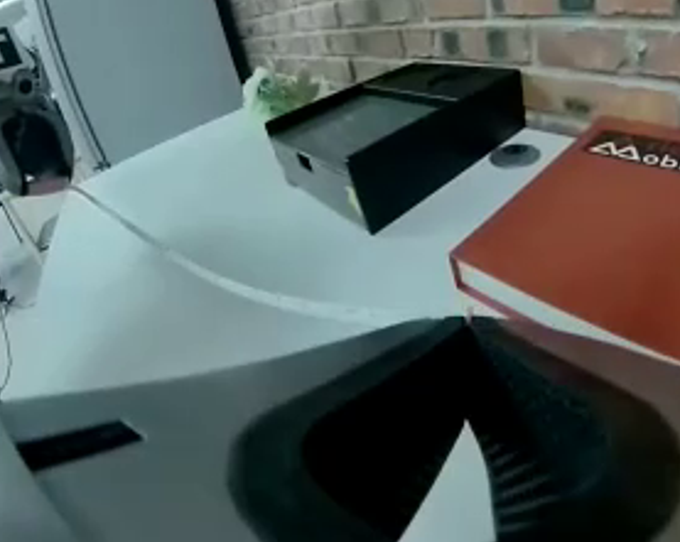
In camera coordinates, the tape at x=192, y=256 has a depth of 16.8 in.
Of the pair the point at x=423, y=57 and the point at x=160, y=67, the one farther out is the point at x=160, y=67.
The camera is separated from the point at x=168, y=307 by 14.6 in.
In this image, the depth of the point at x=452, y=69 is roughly 16.7 in.
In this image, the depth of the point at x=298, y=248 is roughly 14.6 in.
